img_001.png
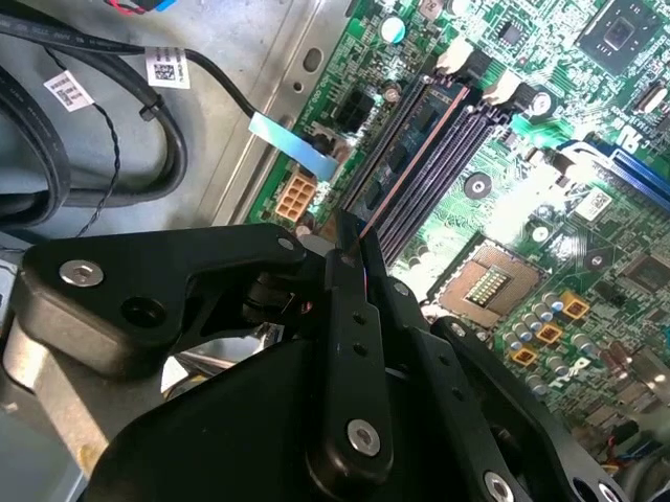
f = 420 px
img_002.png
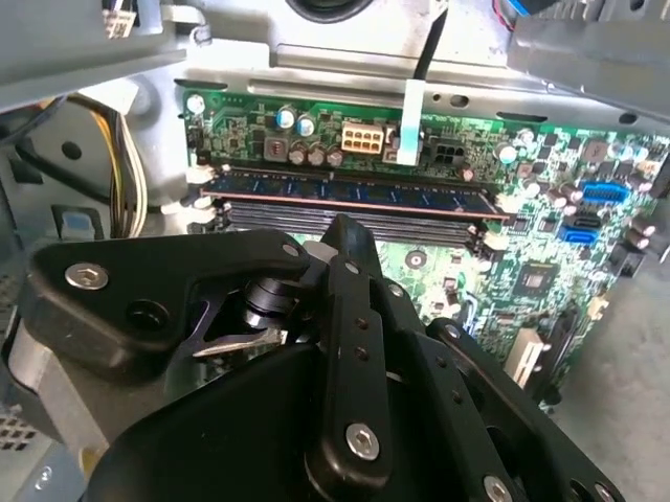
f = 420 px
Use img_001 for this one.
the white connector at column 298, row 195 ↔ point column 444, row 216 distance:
2.6 inches
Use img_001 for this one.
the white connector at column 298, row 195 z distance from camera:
6.5 inches
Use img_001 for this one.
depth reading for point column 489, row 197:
7.1 inches
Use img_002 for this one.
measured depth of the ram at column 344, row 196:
7.2 inches
